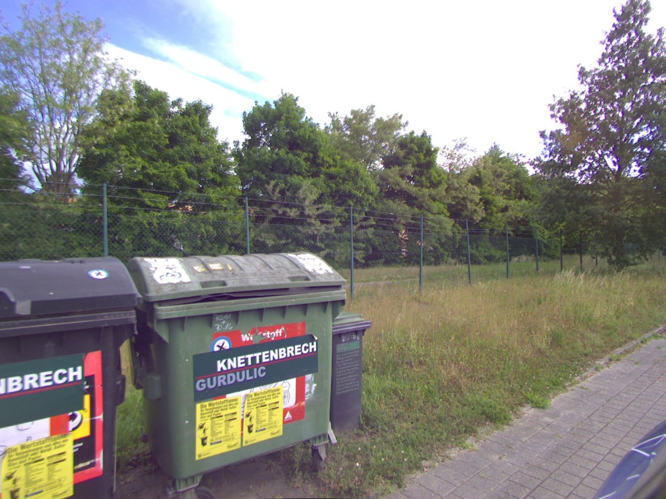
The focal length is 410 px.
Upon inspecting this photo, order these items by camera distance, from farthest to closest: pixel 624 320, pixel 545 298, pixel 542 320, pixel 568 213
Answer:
1. pixel 568 213
2. pixel 545 298
3. pixel 624 320
4. pixel 542 320

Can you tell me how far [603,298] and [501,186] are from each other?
103 feet

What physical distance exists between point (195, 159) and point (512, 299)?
638 inches

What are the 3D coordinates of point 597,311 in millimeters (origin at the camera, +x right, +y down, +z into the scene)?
(5050, 1135, 8191)

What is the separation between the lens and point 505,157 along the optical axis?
44558 mm

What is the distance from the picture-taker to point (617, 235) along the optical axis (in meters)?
22.6

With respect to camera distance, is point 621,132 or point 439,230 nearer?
point 621,132

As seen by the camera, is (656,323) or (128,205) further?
(128,205)

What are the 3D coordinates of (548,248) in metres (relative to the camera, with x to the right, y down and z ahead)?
(23.51, -0.16, 46.43)

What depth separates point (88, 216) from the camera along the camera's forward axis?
1852 cm

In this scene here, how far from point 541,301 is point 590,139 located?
1373 cm

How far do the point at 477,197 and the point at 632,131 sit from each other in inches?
579

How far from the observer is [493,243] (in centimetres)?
4727

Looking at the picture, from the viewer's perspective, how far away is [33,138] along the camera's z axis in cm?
1547

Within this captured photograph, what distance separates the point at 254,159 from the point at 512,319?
19.0 meters

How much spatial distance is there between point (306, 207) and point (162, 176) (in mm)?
8373

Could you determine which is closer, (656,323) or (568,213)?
(656,323)

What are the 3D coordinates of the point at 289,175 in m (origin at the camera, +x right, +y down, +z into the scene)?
(-2.70, -4.37, 25.03)

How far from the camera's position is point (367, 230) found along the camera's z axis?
88.5ft

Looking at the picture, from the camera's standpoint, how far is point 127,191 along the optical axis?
19318 millimetres

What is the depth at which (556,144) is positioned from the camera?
789 inches

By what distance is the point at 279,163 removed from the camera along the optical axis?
81.6ft

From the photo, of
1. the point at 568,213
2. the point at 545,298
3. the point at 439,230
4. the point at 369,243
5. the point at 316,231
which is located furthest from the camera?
the point at 439,230
